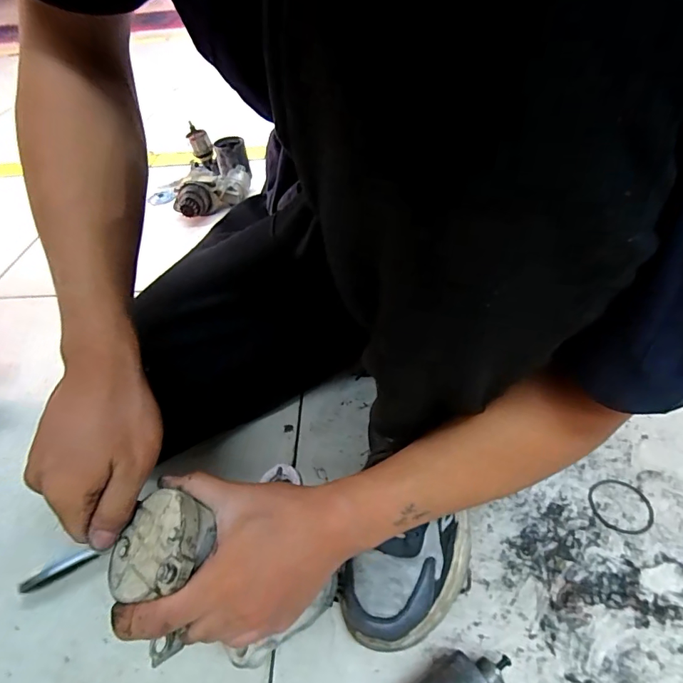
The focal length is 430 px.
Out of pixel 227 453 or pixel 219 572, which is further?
pixel 227 453

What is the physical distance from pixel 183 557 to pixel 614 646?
14.56 inches

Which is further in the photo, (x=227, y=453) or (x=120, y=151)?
(x=227, y=453)

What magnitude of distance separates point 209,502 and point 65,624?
0.860 feet

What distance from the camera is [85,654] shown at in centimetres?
39.1

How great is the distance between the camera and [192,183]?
0.897 meters

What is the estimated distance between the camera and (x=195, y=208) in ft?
2.941

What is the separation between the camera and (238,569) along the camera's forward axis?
0.824ft

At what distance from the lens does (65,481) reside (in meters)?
0.257

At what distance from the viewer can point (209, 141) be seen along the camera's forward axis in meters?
1.082

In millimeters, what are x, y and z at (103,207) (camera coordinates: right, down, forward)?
(-169, -94, 307)

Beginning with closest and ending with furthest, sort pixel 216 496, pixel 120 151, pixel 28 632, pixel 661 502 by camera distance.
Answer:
pixel 216 496 < pixel 120 151 < pixel 28 632 < pixel 661 502

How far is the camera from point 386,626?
1.190 ft

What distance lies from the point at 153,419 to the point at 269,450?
25.5 cm

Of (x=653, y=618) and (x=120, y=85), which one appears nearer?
(x=120, y=85)

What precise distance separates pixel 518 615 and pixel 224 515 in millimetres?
290

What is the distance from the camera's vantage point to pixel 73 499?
26.0cm

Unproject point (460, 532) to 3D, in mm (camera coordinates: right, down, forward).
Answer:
(116, 186, 422)

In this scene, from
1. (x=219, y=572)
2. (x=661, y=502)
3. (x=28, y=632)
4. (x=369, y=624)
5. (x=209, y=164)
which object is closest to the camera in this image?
(x=219, y=572)

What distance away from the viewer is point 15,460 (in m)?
0.559

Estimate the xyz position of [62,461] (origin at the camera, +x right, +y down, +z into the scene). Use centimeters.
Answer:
(-16.5, 7.1, 25.8)

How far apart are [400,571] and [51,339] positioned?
0.630m

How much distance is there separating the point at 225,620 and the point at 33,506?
15.14 inches
